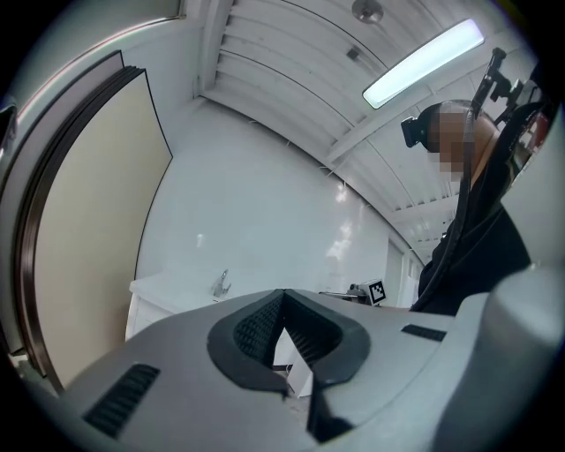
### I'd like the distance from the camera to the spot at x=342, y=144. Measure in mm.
1401mm

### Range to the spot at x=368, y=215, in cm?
224.0cm

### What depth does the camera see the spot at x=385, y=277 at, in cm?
244.0cm

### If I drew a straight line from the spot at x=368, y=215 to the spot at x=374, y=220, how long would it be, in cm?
23.3cm

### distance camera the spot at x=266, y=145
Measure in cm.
156.3cm

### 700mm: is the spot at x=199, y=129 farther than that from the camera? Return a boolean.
True

